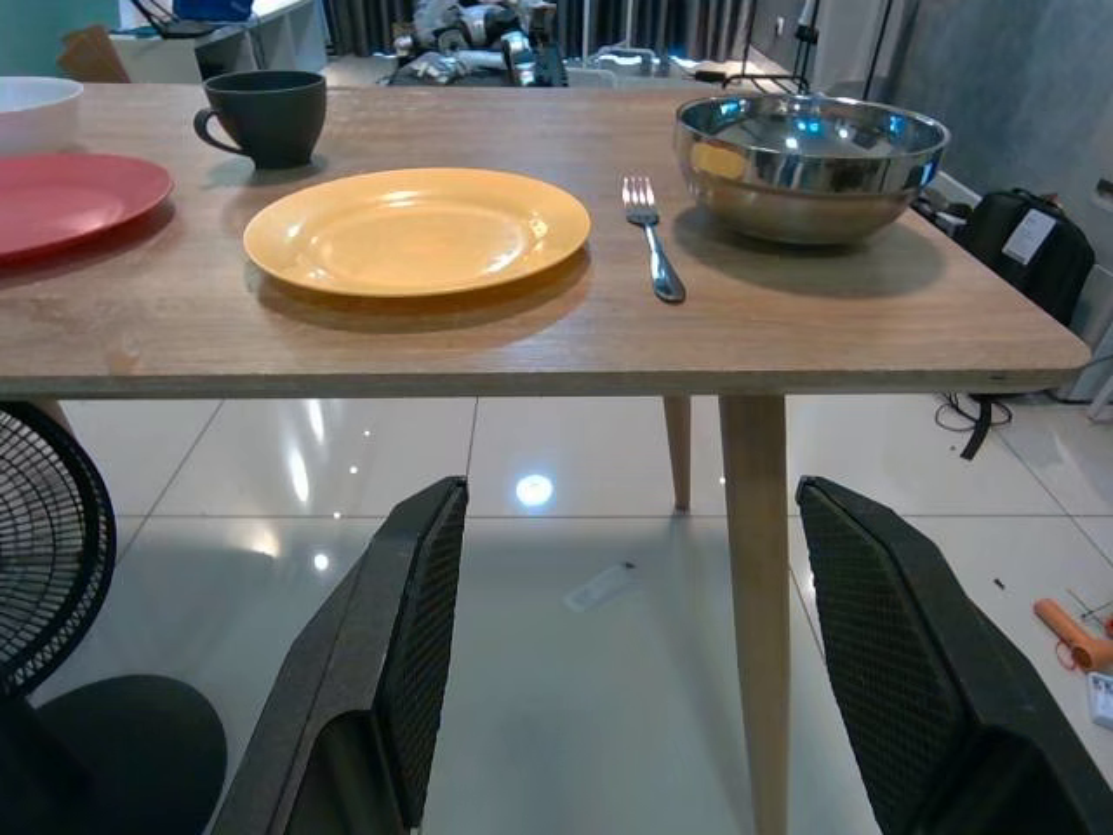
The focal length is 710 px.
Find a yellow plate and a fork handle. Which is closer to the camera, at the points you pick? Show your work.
Yellow plate: at (411, 230), depth ≈ 45.3 cm
Fork handle: at (666, 282), depth ≈ 38.8 cm
Compare the depths: 38.8 < 45.3
Closer to the camera: fork handle
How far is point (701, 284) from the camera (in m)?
0.394
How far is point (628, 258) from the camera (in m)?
0.420
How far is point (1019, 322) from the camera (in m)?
0.365
